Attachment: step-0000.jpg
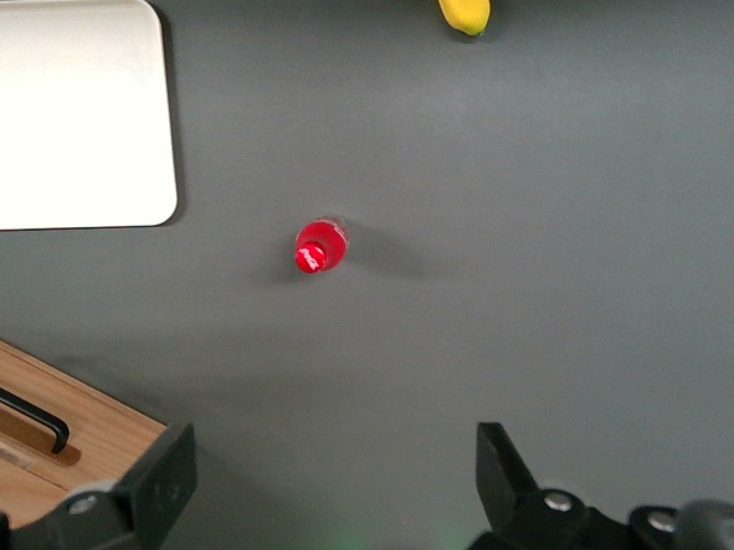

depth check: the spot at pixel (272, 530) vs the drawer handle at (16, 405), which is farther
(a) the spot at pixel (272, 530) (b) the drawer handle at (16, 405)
(a)

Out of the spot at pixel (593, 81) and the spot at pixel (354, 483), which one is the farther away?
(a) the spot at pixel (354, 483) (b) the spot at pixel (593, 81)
(a)

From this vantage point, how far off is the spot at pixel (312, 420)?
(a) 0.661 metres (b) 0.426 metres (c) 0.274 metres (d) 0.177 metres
(a)

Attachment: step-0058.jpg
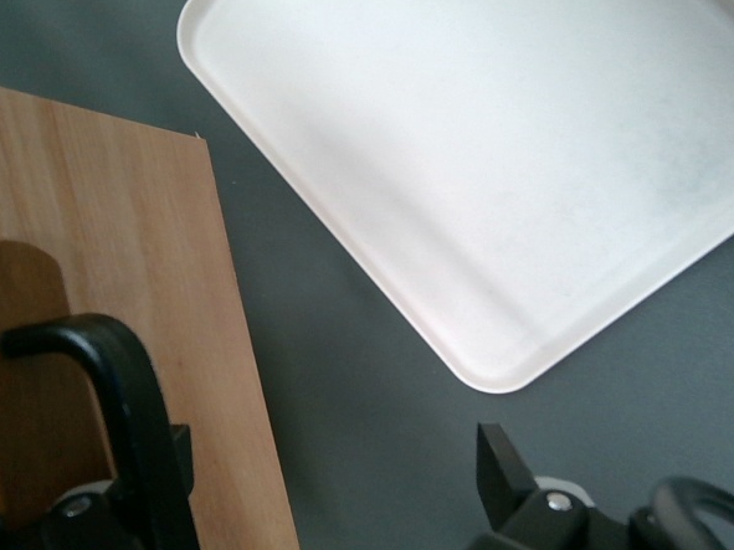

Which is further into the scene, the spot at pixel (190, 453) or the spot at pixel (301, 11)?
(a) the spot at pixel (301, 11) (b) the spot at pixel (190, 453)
(a)

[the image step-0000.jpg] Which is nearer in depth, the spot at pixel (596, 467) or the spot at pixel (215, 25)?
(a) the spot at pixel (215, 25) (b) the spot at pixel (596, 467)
(a)

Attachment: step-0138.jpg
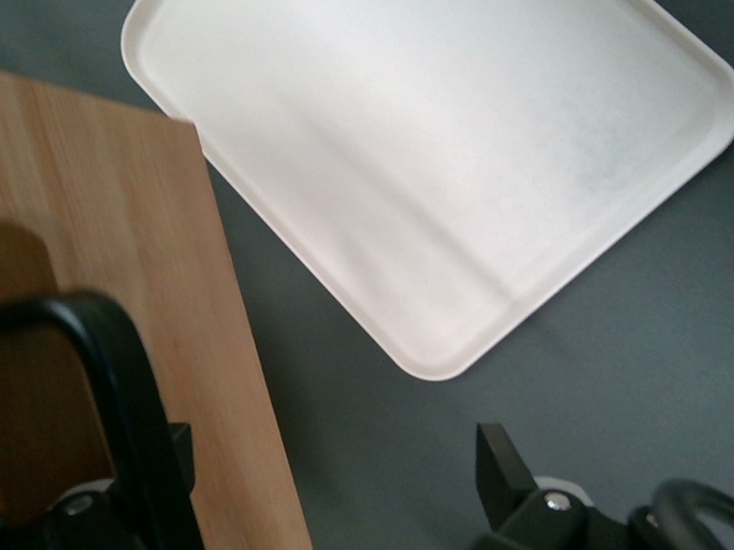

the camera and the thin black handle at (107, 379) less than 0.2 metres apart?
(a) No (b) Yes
(b)

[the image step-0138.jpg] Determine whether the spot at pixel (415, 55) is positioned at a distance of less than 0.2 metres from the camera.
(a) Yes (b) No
(b)

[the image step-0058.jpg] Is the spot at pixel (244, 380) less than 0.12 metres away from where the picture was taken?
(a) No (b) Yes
(a)

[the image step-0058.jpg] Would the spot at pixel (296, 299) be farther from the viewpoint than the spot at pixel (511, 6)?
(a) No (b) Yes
(b)

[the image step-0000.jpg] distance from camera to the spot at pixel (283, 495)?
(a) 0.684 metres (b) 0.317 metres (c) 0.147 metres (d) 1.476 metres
(a)

